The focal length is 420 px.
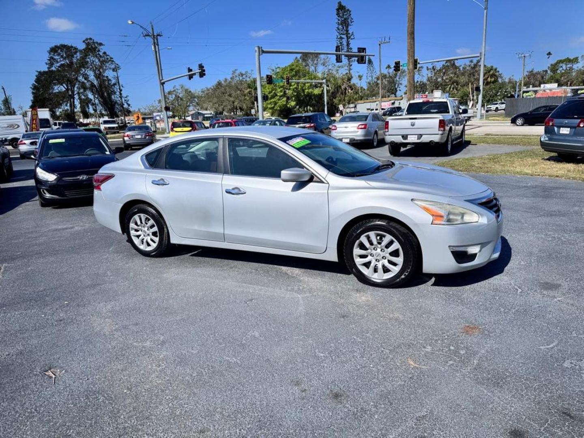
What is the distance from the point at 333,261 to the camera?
4609mm

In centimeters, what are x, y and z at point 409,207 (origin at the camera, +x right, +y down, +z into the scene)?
(109, -11, 387)

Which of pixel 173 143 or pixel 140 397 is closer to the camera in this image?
pixel 140 397

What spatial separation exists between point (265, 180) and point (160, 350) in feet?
6.59

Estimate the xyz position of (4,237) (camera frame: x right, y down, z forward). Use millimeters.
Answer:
(-4724, 296, 6855)

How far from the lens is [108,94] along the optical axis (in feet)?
232

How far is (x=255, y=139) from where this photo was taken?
4660mm

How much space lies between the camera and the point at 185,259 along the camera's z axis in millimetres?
5301

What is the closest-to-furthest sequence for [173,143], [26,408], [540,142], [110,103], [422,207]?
1. [26,408]
2. [422,207]
3. [173,143]
4. [540,142]
5. [110,103]

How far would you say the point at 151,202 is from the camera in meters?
5.08

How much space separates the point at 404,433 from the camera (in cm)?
236

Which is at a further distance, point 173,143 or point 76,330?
point 173,143

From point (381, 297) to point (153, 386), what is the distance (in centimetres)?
217

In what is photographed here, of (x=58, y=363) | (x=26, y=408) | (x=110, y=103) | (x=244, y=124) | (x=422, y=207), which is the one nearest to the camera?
(x=26, y=408)

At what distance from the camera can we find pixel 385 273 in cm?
409

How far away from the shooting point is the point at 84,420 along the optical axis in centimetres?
257

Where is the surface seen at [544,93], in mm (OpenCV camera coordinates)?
(30236, -15057, 50094)

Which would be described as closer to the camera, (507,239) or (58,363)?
(58,363)

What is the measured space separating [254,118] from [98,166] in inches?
1345

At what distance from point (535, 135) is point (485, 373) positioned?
21.3 metres

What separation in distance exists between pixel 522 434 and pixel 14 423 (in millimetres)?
2991

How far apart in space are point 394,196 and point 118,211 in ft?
11.5

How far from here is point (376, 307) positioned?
3.81m
